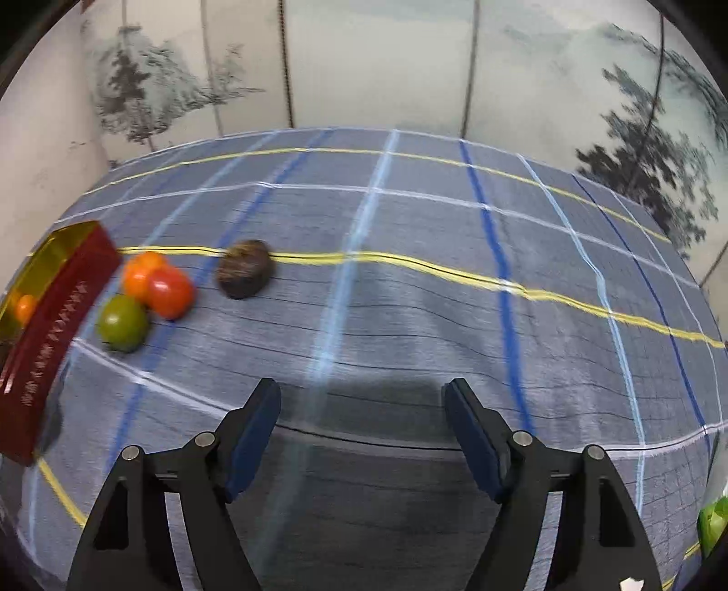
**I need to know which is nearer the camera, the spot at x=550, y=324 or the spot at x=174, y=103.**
the spot at x=550, y=324

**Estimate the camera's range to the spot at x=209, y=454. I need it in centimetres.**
approx. 6.4 centimeters

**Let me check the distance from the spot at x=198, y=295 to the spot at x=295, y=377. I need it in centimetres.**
approx. 9.5 centimeters

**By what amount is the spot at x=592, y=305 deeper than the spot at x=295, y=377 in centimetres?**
approx. 2.6 centimeters

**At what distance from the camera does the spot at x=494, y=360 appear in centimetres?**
approx. 13.5 centimeters

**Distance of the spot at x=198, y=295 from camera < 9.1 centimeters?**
nope

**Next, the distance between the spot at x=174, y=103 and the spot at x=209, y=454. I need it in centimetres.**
approx. 143.6 centimeters

